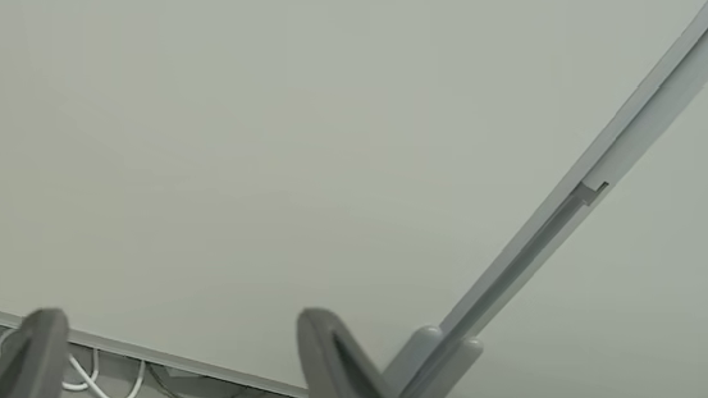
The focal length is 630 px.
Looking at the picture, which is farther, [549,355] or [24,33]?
[549,355]

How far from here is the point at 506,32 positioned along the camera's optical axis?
706mm

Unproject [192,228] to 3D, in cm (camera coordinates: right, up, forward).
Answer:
(-17.9, -3.1, 69.0)

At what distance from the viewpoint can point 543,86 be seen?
2.477 ft

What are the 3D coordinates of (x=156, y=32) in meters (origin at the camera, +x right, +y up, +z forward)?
(-0.181, 0.155, 0.578)

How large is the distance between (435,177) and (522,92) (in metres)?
0.124

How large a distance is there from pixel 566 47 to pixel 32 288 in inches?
24.99

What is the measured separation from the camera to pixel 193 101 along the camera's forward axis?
2.039ft

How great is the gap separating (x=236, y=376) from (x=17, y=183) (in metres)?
0.395

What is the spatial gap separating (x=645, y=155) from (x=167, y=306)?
1.972ft

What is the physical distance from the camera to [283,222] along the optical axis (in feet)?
2.382

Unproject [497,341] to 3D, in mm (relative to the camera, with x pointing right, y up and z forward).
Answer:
(201, -205, 947)

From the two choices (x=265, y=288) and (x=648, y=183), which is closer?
(x=265, y=288)

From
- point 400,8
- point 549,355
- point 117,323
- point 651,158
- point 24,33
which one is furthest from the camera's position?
point 549,355

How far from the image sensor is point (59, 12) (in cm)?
53.8

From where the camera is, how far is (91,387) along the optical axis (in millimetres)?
735

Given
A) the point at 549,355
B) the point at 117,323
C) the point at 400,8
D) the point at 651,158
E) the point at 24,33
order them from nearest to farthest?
1. the point at 24,33
2. the point at 400,8
3. the point at 117,323
4. the point at 651,158
5. the point at 549,355

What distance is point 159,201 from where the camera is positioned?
660 millimetres

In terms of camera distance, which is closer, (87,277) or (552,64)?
(87,277)

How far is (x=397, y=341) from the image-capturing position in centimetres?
88.5

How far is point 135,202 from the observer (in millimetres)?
650

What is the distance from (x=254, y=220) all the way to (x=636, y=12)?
17.67 inches

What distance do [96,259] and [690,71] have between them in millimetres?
693
